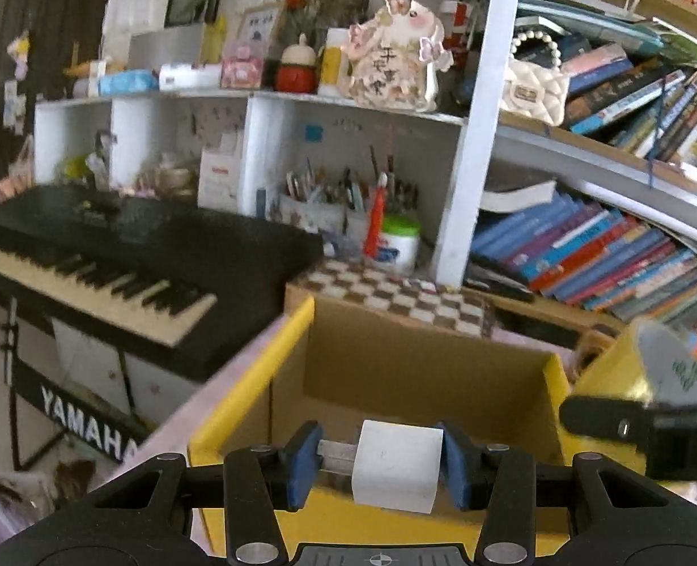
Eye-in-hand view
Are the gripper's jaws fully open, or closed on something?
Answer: Closed on something
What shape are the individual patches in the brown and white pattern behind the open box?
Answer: Squares, like a checkerboard
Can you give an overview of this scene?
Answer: A robotic gripper is in the foreground of a cluttered room, in front of an open cardboard box with yellow sides. A Yamaha keyboard stands on the left, and shelves in the background hold books, pens and assorted decorations.
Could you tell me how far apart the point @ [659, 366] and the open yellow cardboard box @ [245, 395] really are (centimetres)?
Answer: about 23.9 centimeters
